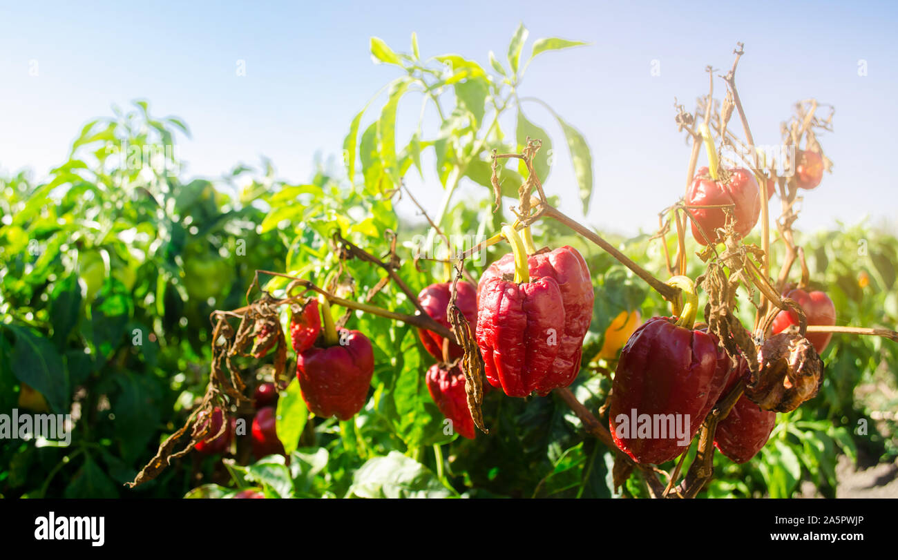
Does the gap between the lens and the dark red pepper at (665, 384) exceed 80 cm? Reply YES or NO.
NO

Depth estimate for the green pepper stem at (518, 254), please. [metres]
0.444 m

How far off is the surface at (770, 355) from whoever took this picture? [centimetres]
46.0 cm

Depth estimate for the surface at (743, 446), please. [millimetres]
513 mm

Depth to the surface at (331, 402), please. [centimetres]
64.2 cm

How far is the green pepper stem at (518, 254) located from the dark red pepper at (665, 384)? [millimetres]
120 mm

